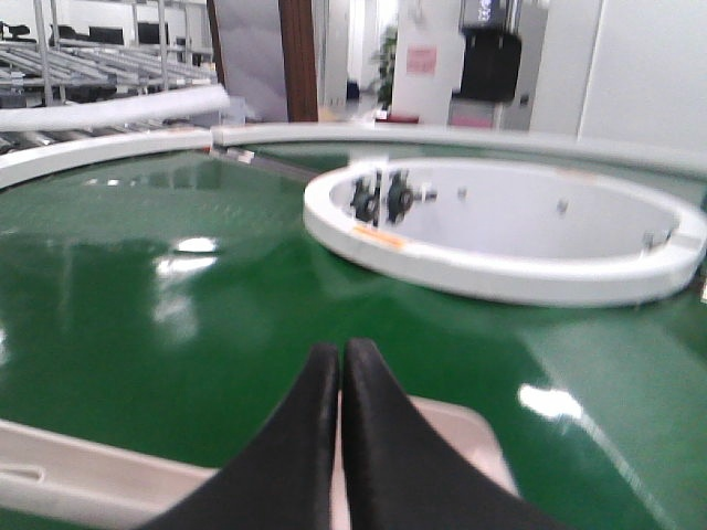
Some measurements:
Operator: Distance of the spot at (x=189, y=242) from the lens?
(1) 163.6 cm
(2) 72.5 cm
(3) 48.3 cm
(4) 109.0 cm
Robot: (2) 72.5 cm
Operator: Distance of the spot at (x=537, y=200) from the lens?
(1) 226.7 cm
(2) 110.7 cm
Robot: (2) 110.7 cm
Operator: Distance of the spot at (x=102, y=149) from the lens?
(1) 113.0 cm
(2) 233.8 cm
Robot: (1) 113.0 cm
Operator: Distance of the spot at (x=33, y=500) from the lens?
(1) 30.5 cm
(2) 15.5 cm
Robot: (1) 30.5 cm
Operator: Distance of the spot at (x=568, y=485) from the lens?
(1) 69.3 cm
(2) 34.5 cm
Robot: (2) 34.5 cm
